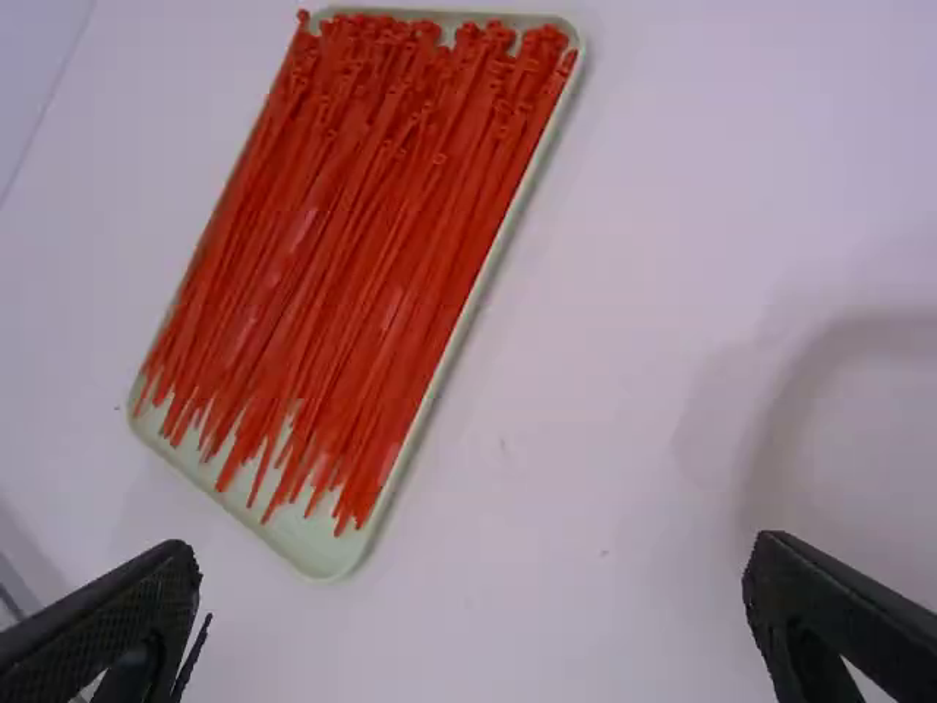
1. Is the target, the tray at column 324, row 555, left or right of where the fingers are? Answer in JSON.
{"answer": "left"}
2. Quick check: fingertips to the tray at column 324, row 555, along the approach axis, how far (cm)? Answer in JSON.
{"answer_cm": 19.1}
